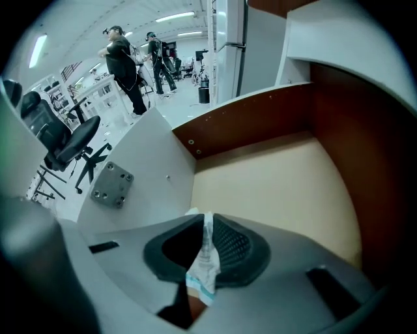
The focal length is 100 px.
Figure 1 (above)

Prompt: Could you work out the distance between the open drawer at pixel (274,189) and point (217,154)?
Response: 5.5 inches.

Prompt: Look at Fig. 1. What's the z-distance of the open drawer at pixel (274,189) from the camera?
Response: 5.2 inches.

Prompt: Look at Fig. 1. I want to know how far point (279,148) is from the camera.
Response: 6.4 inches.

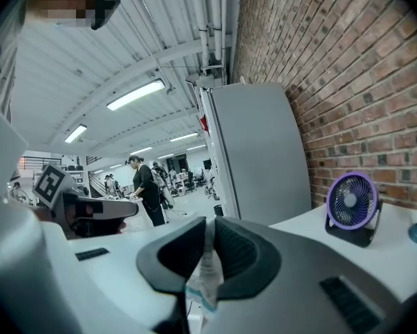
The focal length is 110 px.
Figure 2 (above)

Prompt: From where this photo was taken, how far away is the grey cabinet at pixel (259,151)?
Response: 22.5 inches.

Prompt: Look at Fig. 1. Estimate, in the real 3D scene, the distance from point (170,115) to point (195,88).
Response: 71.3 inches.

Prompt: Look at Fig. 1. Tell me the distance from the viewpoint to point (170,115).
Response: 51.9 inches.

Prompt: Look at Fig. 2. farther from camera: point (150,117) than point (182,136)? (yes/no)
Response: No.

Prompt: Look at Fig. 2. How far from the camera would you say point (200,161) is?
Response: 151.5 inches.

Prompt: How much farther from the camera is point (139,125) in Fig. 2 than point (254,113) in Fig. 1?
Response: 120.0 inches.

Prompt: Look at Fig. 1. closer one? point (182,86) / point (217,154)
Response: Point (217,154).

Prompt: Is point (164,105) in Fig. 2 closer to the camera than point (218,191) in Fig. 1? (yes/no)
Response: No.

